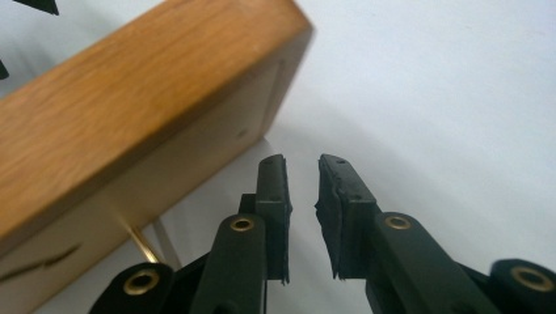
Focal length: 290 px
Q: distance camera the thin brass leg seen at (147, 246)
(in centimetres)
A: 15.5 cm
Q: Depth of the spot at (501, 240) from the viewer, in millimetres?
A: 135 mm
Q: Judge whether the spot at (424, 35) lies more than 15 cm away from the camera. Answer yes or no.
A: yes
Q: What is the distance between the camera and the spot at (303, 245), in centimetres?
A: 14.6 cm
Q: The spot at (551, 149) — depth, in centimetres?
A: 15.0 cm
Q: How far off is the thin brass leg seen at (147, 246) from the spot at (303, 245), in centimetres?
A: 8.5 cm
